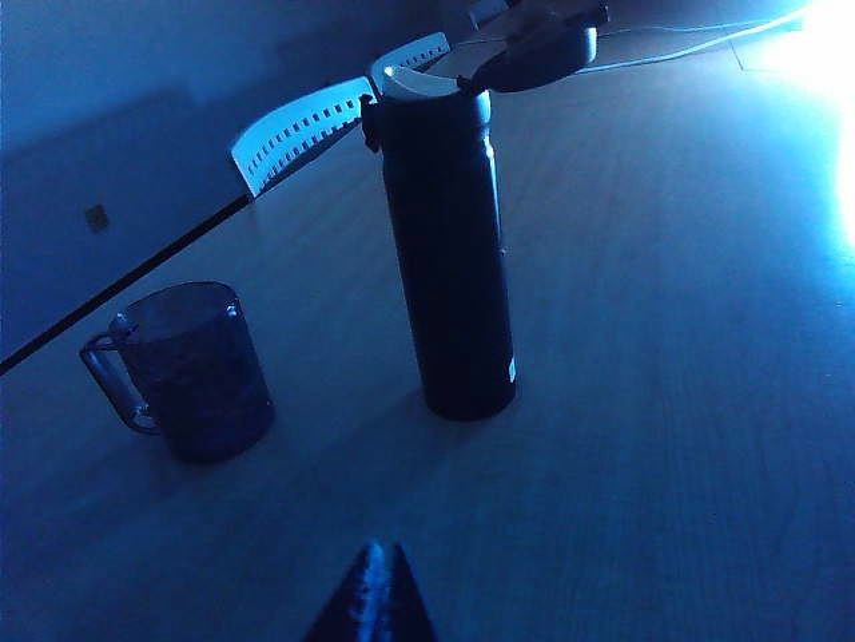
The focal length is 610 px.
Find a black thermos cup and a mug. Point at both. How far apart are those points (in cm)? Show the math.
Black thermos cup: pixel (434, 139), depth ≈ 30.7 cm
Mug: pixel (182, 341), depth ≈ 35.6 cm
Gap in the image plane ≈ 18.0 cm
Depth gap = 35.6 - 30.7 = 4.9 cm
Total distance = √(gap in the image plane² + depth gap²) = √(18.0² + 4.9²) = 18.7 cm
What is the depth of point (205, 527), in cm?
35.7
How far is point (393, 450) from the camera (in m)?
0.388
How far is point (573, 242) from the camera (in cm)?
60.4
